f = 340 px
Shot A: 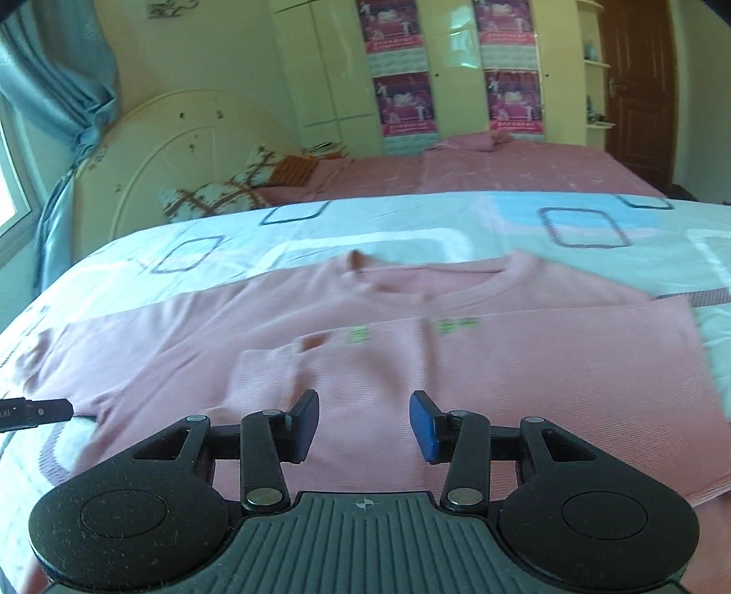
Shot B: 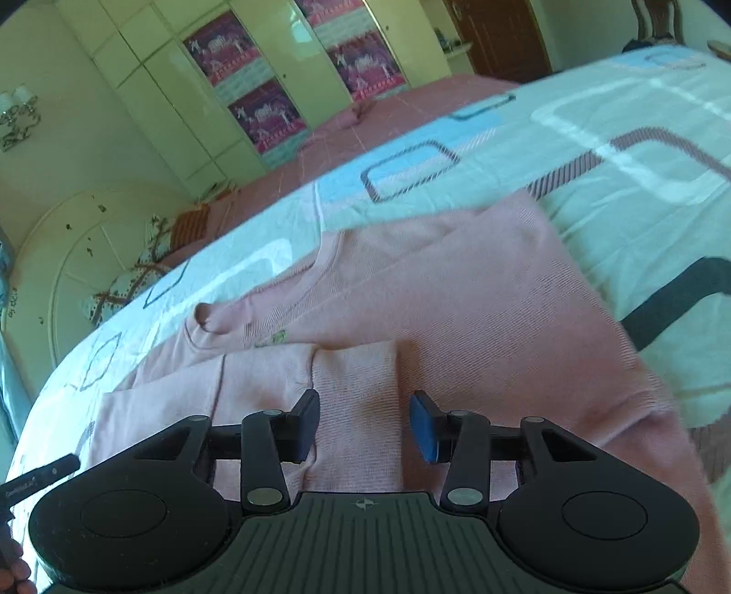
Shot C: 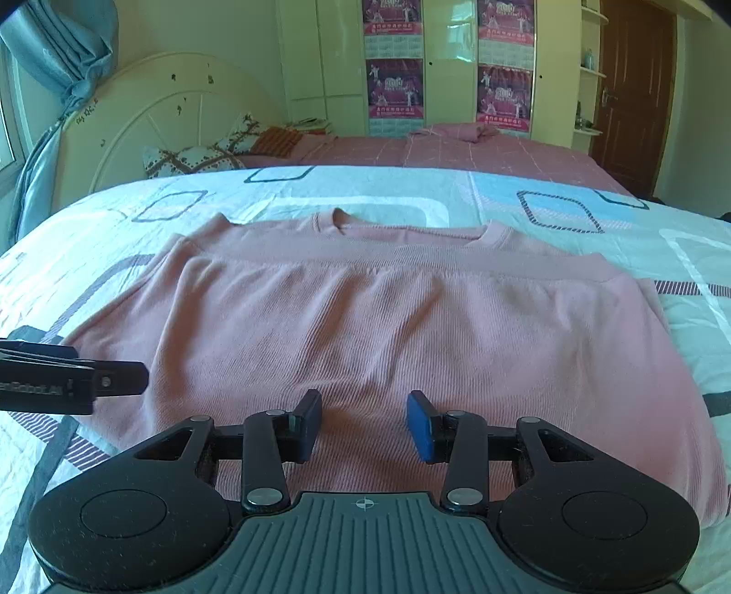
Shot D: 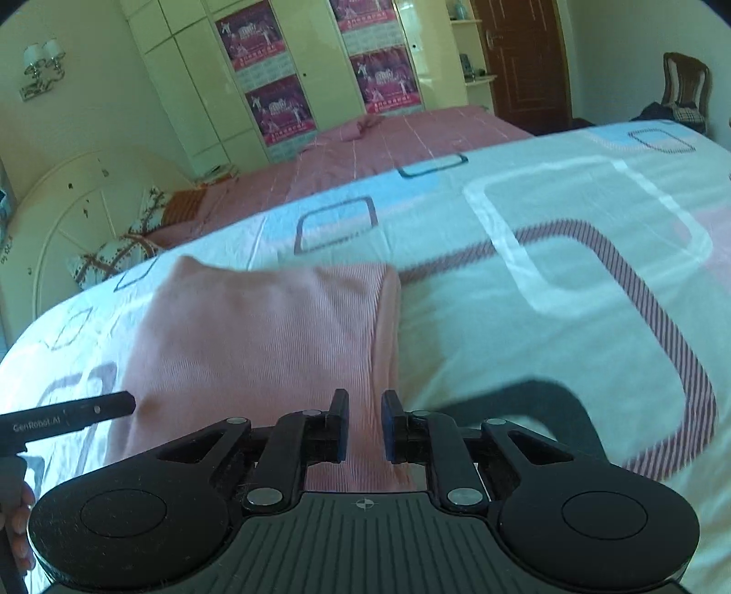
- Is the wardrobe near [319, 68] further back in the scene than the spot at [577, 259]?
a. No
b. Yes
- b.
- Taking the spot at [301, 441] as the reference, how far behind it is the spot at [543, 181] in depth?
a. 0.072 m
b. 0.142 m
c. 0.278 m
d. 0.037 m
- c.
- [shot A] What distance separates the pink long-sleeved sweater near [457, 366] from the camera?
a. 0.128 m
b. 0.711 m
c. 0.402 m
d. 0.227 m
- d.
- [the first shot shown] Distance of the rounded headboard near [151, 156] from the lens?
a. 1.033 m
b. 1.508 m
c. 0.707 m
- a.
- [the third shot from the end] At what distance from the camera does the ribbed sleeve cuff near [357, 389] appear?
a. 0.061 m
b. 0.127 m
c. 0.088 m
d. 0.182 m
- d.
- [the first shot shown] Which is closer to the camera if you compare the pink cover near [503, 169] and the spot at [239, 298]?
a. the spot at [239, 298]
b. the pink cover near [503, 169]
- a.
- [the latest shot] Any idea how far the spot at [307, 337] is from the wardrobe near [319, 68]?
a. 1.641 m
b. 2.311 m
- b.
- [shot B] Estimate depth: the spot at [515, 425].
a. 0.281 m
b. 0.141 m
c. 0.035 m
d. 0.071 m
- b.
